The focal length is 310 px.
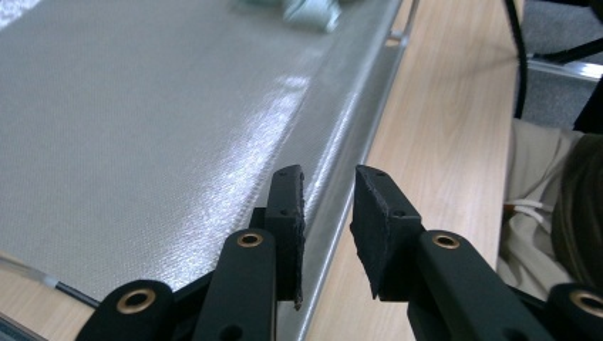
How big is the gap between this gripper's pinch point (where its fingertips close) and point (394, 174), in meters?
0.257

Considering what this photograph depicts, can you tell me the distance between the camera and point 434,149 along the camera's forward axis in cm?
36.5

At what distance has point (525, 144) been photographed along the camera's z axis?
1.448ft

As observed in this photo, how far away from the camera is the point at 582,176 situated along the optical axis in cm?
38.7

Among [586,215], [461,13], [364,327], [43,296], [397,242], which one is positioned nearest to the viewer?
[397,242]

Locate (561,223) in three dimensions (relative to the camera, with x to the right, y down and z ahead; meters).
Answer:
(0.310, 0.063, 0.366)

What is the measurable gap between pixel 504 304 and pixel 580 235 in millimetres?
413

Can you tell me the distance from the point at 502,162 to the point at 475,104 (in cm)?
8.9

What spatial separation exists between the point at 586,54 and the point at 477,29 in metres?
1.126

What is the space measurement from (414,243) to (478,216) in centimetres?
29.5

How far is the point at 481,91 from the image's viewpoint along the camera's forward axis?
405 millimetres

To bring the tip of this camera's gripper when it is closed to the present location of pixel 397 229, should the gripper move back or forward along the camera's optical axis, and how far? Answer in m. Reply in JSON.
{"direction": "back", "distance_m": 0.041}

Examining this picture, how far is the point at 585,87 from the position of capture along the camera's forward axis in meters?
1.198

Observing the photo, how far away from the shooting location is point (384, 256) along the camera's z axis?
0.250 feet

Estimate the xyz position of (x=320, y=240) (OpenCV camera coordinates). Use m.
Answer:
(0.019, 0.071, 0.313)

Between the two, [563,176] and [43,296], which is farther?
[563,176]

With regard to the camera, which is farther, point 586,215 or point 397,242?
point 586,215

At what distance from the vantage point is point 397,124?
0.388m

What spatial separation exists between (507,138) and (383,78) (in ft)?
0.558

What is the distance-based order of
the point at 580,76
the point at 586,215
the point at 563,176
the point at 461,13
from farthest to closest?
the point at 580,76, the point at 461,13, the point at 563,176, the point at 586,215

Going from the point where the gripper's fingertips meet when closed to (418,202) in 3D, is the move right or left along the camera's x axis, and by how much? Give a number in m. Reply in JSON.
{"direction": "right", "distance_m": 0.117}

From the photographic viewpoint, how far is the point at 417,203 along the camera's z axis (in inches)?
13.06

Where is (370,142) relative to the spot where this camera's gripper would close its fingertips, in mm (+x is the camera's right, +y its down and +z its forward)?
(74, -41, 260)

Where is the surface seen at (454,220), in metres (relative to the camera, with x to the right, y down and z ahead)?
(0.159, 0.052, 0.319)

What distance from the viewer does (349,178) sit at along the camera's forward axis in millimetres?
347

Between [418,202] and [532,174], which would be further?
[532,174]

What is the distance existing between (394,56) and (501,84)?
14.6 centimetres
